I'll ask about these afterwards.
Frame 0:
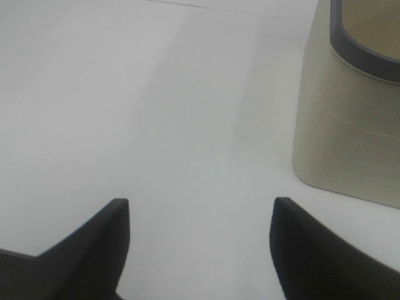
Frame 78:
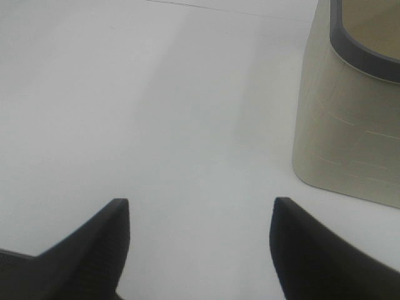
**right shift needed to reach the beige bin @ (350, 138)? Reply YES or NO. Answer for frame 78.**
YES

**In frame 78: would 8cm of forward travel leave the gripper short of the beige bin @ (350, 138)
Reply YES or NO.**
YES

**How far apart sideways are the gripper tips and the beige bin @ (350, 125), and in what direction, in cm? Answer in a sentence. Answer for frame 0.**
My estimate is 15.0cm to the right.

